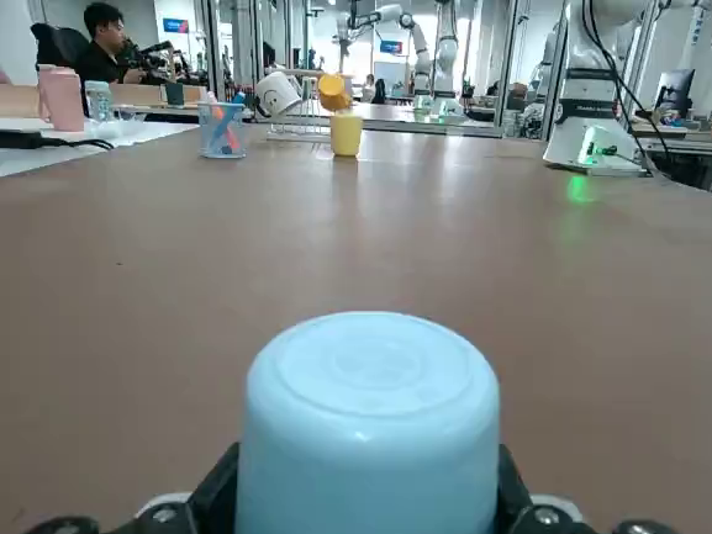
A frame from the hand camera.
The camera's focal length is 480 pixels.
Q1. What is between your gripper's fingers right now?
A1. An upside-down light blue cup

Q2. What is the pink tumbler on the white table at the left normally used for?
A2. Holding drinks

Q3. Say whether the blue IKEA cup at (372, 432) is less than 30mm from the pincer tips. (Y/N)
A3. N

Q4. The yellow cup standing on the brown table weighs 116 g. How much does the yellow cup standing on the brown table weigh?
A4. 116 g

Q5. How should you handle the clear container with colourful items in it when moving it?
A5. Keep it upright so nothing spills out

